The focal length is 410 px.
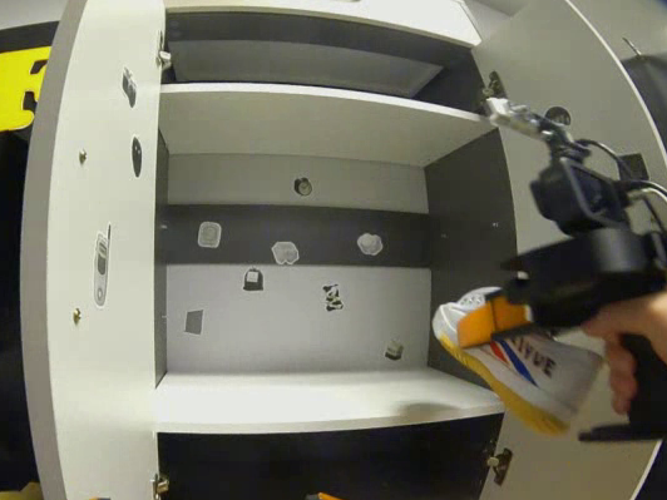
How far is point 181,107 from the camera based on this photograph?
487 millimetres

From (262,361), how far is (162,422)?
12.19 inches

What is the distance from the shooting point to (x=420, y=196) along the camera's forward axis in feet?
2.594

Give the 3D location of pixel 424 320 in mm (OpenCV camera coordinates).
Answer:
(183, 146, 766)

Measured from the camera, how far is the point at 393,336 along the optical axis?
0.744 metres

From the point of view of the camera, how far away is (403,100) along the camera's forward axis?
525 mm

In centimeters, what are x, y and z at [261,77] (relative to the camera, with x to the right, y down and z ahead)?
(-10.8, -37.4, 69.1)

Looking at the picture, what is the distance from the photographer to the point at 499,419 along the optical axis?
48.9 centimetres

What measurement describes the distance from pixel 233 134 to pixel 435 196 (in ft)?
1.264

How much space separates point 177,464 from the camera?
552 mm

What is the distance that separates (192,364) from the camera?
633mm

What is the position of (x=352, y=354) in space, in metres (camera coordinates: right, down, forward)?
(0.042, 0.213, 0.718)

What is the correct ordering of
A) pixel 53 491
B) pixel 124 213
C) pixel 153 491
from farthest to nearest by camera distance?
pixel 153 491 > pixel 124 213 > pixel 53 491

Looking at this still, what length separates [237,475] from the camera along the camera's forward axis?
1.784 feet

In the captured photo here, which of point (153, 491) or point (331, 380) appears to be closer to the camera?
point (153, 491)

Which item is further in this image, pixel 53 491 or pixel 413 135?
pixel 413 135

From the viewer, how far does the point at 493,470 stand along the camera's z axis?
46.0 cm

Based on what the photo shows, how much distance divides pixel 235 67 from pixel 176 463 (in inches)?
31.77

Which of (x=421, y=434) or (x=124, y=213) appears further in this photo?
(x=421, y=434)

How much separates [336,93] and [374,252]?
353 mm

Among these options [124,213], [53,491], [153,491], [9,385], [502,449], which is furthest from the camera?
[9,385]

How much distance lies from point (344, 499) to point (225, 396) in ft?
0.865

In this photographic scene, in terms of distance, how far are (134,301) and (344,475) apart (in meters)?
0.507
